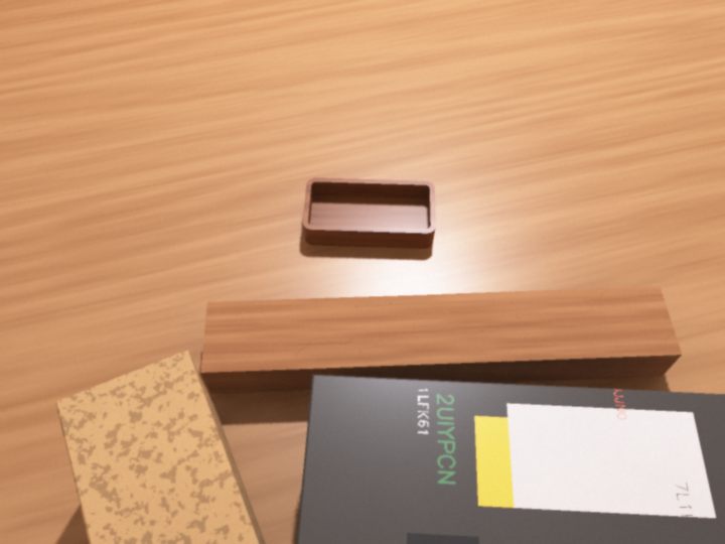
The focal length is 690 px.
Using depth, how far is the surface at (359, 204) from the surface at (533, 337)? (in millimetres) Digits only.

118

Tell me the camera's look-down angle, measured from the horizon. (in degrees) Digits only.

57

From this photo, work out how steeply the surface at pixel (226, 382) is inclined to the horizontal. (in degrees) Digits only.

90

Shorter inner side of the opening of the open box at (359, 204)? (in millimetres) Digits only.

28

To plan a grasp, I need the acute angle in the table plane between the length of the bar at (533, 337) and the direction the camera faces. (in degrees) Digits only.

87

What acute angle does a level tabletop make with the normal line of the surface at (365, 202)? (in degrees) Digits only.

90

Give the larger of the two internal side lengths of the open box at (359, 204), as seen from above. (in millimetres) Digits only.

61

